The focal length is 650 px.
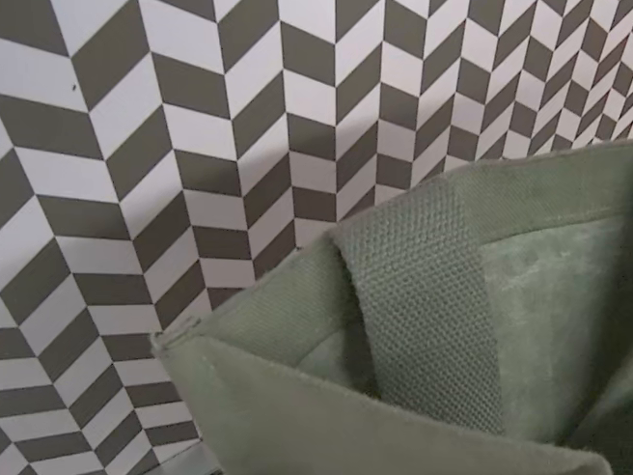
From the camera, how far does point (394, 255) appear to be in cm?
18.4

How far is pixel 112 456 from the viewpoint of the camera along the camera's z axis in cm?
38.4

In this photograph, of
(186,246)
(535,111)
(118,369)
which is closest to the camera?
(186,246)

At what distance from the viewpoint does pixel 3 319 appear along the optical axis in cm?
28.6

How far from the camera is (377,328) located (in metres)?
0.188

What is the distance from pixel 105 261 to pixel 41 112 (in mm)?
69

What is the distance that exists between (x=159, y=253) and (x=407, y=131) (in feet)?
0.426

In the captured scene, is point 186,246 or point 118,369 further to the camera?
point 118,369

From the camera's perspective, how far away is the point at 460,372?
0.661 ft

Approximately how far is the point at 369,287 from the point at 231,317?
0.121 ft

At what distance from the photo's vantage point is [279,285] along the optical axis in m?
0.185

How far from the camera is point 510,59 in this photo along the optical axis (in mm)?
344

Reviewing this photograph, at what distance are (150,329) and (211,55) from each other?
0.133 meters

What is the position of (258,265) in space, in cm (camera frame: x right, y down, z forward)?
(-2.5, 1.6, 34.4)

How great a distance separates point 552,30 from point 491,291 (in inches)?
7.80

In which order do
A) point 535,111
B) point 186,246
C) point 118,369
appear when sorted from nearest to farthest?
point 186,246 → point 118,369 → point 535,111

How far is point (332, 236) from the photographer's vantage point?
184 mm

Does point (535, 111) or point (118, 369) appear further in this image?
point (535, 111)

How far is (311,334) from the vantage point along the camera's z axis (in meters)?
0.192

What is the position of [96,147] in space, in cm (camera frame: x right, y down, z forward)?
(-7.2, -2.7, 25.8)

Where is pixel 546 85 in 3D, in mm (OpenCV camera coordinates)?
(140, -85, 377)

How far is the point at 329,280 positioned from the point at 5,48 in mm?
114
